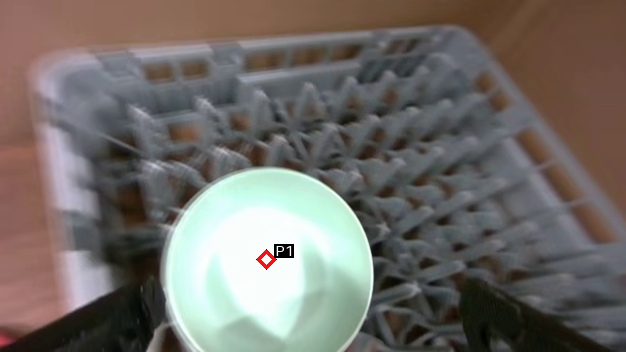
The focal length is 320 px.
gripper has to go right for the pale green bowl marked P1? nope
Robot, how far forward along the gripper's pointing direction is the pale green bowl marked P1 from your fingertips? 115 millimetres
